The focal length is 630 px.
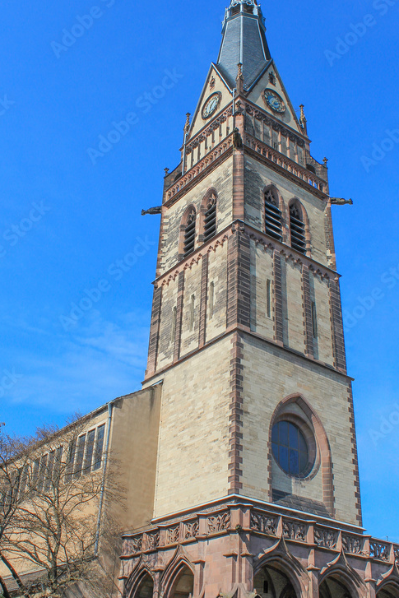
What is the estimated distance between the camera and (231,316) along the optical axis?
88.6ft

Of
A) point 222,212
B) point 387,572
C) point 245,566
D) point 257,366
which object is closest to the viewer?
point 245,566

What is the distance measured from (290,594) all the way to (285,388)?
7928mm

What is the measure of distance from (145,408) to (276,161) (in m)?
15.2

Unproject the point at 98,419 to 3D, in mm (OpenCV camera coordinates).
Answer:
(-4493, 5322, 28033)

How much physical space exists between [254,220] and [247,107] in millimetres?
8191

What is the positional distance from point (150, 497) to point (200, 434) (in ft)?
12.8

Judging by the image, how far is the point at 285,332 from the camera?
28767 millimetres

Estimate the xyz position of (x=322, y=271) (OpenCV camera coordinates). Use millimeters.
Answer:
(6302, -1451, 32740)

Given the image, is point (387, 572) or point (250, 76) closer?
point (387, 572)

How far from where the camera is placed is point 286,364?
90.5 feet

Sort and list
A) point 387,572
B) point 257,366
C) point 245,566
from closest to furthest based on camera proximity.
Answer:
point 245,566, point 387,572, point 257,366

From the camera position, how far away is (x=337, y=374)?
97.5ft

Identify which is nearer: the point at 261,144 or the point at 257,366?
the point at 257,366

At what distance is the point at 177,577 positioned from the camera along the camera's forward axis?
68.9 ft

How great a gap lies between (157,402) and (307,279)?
31.4ft

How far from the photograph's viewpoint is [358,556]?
21461 millimetres

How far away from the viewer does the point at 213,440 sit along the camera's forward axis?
2467cm

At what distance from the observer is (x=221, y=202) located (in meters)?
31.8

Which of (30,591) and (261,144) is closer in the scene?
(30,591)

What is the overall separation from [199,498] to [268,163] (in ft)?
58.8

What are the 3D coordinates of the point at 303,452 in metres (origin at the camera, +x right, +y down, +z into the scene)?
(4.37, 6.43, 26.78)

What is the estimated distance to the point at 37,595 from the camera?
25261 mm
